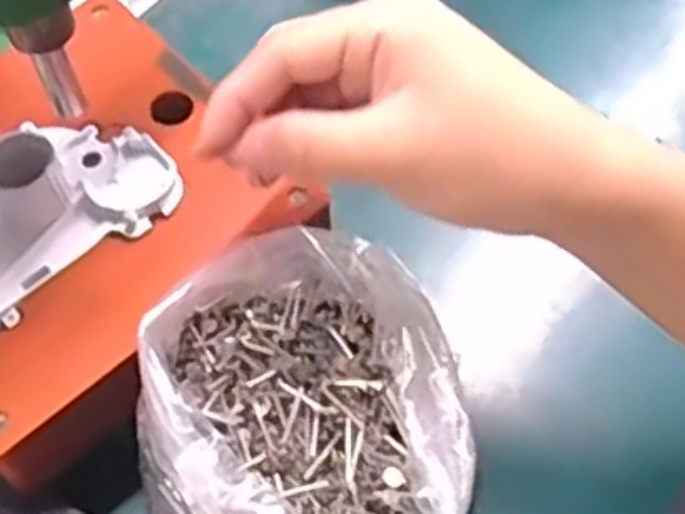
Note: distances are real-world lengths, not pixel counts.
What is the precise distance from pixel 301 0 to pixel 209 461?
0.30 m

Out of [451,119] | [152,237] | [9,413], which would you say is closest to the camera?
[451,119]

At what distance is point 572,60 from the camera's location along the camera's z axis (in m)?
0.50

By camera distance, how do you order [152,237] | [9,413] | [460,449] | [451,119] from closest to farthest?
[451,119] → [460,449] → [9,413] → [152,237]

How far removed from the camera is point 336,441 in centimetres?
30.9

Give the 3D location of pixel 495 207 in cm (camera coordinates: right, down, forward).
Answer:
(4.4, -1.4, 28.3)

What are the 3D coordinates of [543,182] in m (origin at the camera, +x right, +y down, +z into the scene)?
(0.056, -0.021, 0.275)

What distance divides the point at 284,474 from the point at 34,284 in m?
0.12

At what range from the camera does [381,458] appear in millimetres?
303

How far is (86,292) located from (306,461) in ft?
0.34

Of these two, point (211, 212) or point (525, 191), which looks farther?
point (211, 212)

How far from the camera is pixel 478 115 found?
268mm

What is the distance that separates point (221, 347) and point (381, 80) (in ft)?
0.34

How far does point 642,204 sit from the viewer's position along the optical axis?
0.28m

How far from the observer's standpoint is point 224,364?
32.4 cm

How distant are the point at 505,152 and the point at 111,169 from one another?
0.551 feet

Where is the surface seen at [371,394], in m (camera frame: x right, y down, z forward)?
(0.009, 0.043, 0.315)

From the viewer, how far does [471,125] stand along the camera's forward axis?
26.9 centimetres

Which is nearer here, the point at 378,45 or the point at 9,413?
the point at 378,45

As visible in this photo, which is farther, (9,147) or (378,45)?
(9,147)

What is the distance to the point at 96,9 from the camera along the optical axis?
1.366 feet

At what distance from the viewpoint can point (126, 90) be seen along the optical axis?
0.40m

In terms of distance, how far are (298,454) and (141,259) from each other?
0.10 meters
